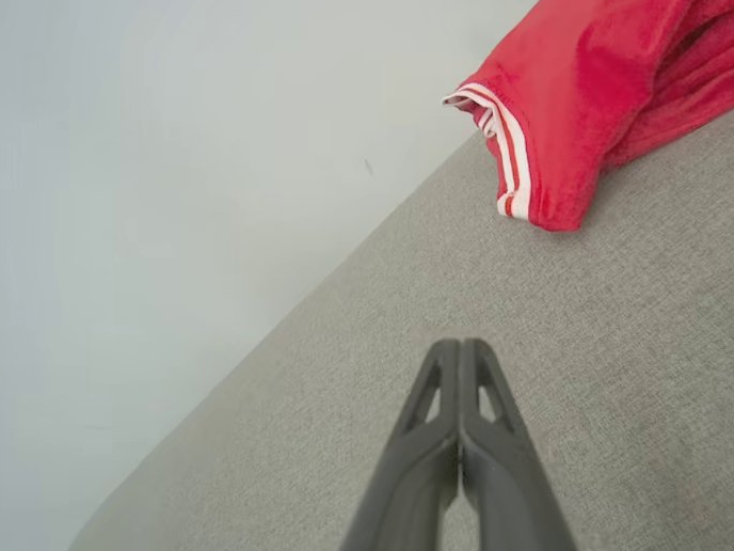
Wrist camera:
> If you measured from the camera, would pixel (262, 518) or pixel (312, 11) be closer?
pixel (262, 518)
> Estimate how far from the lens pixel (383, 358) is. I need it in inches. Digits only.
12.2
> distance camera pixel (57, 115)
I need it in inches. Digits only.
22.9
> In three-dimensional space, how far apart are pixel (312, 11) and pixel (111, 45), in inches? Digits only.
7.5
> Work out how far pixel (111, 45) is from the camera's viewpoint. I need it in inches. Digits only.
21.4
